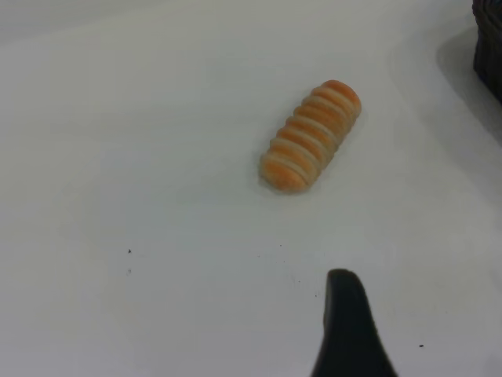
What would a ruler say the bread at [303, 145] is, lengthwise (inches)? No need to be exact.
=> 6 in
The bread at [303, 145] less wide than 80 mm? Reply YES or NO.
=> YES
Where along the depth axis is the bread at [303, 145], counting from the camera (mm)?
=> 502 mm
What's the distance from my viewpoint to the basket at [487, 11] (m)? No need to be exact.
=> 0.51 m
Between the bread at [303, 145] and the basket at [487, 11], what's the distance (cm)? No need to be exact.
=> 24 cm
